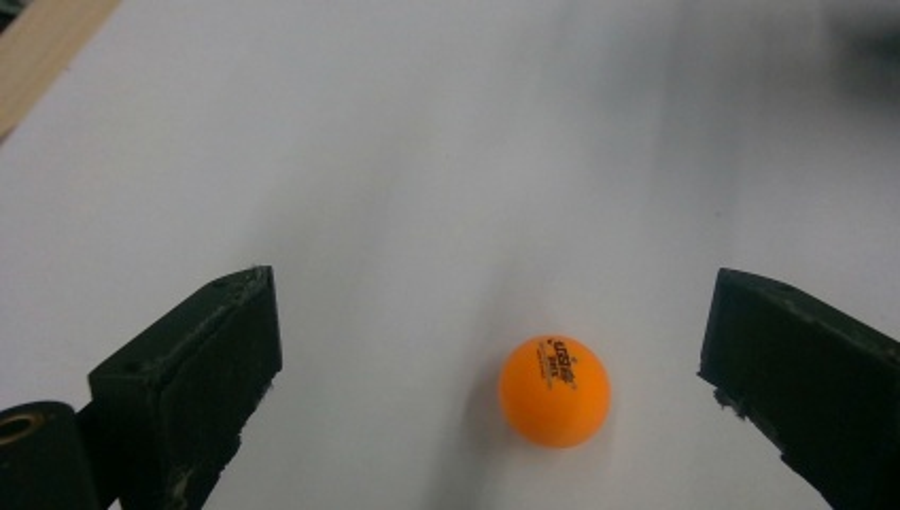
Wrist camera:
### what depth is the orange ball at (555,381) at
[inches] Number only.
6.0

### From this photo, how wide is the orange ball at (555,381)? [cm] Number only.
3.8

